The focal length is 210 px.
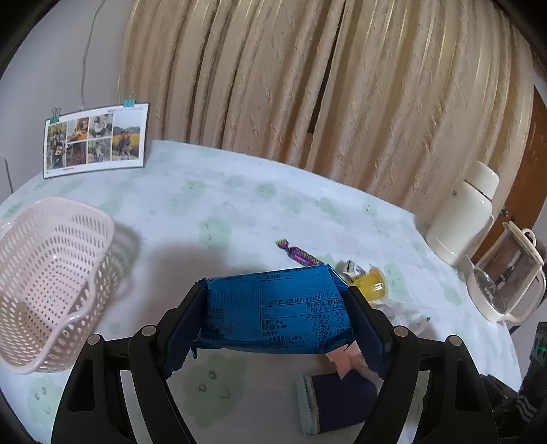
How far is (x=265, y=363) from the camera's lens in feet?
0.499

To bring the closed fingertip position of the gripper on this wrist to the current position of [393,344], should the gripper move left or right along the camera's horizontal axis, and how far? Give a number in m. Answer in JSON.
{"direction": "right", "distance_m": 0.045}

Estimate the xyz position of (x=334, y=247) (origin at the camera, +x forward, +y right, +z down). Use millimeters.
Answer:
(308, 91, 24)

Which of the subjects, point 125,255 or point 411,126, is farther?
point 411,126

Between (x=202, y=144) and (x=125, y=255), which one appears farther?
(x=202, y=144)

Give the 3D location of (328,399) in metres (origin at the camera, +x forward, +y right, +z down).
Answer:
(0.120, 0.042, 0.130)

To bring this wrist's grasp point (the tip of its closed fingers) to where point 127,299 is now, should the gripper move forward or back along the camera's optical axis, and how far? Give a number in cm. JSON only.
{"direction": "forward", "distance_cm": 2.9}

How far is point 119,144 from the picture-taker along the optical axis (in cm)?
32.5

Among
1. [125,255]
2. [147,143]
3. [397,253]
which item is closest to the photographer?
[125,255]

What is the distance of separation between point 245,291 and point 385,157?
34.92 inches

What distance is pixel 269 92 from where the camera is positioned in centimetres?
75.0

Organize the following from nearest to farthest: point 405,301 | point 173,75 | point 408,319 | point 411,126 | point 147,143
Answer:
1. point 408,319
2. point 405,301
3. point 147,143
4. point 173,75
5. point 411,126

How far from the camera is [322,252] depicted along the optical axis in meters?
0.292

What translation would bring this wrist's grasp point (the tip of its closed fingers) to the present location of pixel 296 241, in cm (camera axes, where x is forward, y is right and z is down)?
(16.7, 3.2, -2.0)

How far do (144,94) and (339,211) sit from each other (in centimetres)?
108.0

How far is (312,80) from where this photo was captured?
0.631 metres

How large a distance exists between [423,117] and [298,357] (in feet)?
3.413

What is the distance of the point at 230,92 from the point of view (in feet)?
2.268

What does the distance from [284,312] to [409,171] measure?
1010 mm

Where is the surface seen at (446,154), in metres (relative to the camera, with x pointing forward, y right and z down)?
(0.699, 0.824, -0.366)

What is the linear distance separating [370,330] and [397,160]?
1018mm

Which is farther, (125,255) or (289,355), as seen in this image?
(125,255)

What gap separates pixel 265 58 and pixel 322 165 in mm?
533

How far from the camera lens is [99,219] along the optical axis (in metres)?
0.140

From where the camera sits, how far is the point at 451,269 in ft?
1.143

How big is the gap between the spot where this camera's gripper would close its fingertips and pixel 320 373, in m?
0.102

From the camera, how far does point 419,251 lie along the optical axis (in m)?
0.372
